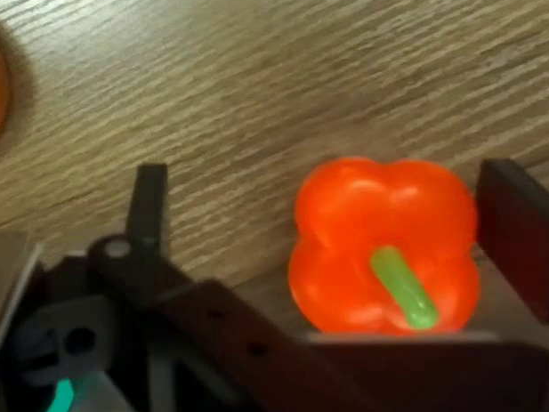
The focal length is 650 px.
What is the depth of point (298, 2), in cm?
21.1
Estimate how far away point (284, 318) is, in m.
0.220
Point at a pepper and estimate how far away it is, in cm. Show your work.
Location: (380, 220)
Endpoints: (296, 243), (473, 249)
Span in pixels = √((473 - 296)² + (249 - 243)²) = 177 px
True span ≈ 4.6 cm
Depth = focal length · true span / span in pixels = 650 · 4.6 / 177 = 16.9 cm
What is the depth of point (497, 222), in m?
0.155
